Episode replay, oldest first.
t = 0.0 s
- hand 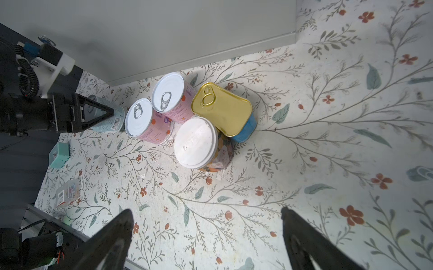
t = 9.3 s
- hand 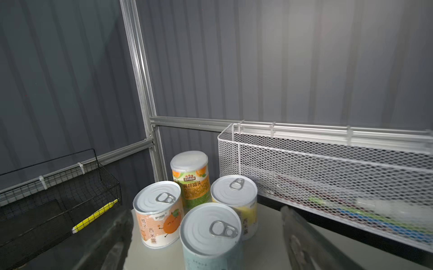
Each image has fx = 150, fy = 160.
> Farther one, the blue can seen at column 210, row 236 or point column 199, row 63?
point column 199, row 63
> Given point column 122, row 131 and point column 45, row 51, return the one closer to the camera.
Pretty sure it's point column 45, row 51.
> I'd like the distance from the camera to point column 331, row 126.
It's about 31.8 cm away.
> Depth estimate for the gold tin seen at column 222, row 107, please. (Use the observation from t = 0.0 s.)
Close to 22.5 cm.
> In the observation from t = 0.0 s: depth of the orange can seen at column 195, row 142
It's roughly 19.7 cm from the lens.
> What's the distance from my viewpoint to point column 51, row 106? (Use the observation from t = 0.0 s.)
That's 26.2 cm.
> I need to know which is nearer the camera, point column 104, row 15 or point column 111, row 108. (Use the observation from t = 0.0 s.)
The closer one is point column 104, row 15.
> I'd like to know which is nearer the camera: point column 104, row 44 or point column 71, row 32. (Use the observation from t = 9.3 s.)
Point column 71, row 32 is in front.
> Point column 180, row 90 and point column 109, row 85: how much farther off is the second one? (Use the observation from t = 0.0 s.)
by 25.4 cm
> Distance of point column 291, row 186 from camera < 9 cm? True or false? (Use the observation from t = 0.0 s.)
False
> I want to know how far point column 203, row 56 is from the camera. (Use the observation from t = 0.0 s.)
The depth is 31.3 cm.
